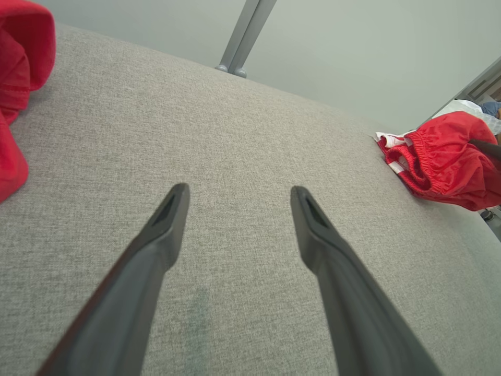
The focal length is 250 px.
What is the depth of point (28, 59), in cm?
15.0
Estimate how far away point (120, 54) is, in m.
0.263
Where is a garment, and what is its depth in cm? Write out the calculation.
Pixel: (449, 174)
Endpoints: (432, 119), (456, 204)
Span in the image = √((456 - 432)² + (204 - 119)²) = 88 px
Actual span ≈ 13.0 cm
Depth = focal length × actual span / span in the image = 250 × 13.0 / 88 = 36.9 cm
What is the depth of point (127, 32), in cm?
51.4
